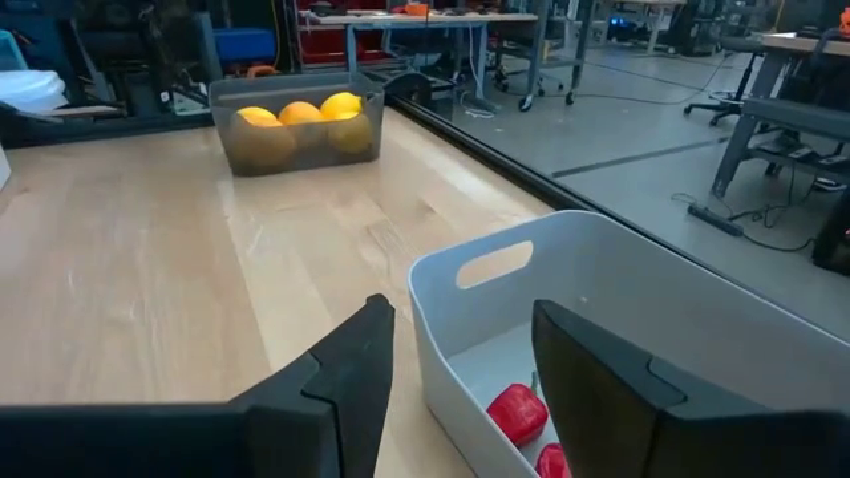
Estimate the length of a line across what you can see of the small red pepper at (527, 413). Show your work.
Real size ≈ 2.6 cm
Edge pixels: (507, 388), (542, 431)
Apparent size = √((542 − 507)² + (431 − 388)²) = 55 px
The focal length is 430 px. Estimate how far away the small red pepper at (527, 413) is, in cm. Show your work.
Depth = focal length × real size ÷ apparent size = 430 × 2.6 ÷ 55 = 20.3 cm
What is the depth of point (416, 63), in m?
3.686
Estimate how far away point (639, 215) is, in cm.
224.8
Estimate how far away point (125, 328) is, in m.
0.285
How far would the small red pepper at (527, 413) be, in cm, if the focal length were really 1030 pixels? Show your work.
Depth = focal length × real size ÷ apparent size = 1030 × 2.6 ÷ 55 = 48.7 cm
